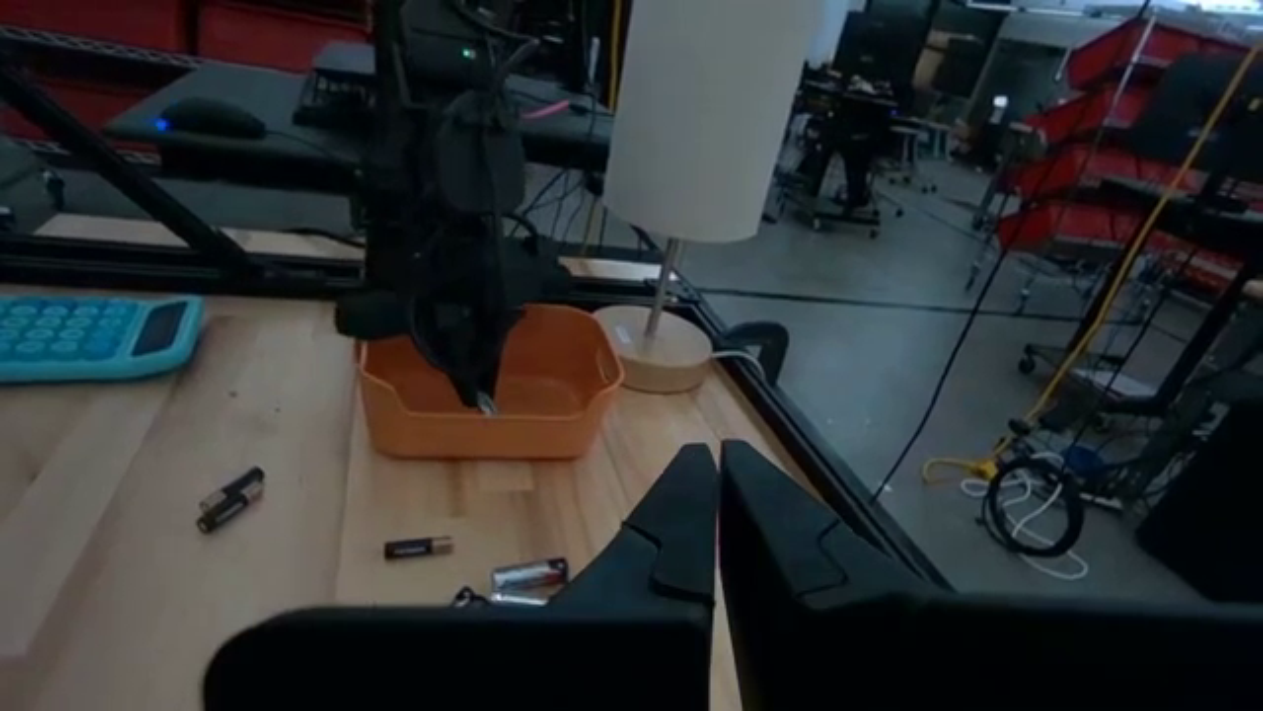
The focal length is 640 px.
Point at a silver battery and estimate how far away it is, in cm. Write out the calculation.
Pixel: (541, 573)
Endpoints: (491, 582), (567, 569)
Span in pixels = √((567 - 491)² + (582 - 569)²) = 77 px
Real span ≈ 5.0 cm
Distance from the camera = focal length · real span / span in pixels = 640 · 5.0 / 77 = 41.6 cm
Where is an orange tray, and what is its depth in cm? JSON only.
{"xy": [559, 364], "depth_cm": 61.7}
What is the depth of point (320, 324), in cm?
63.6
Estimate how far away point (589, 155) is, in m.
1.04
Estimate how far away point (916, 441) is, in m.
2.36
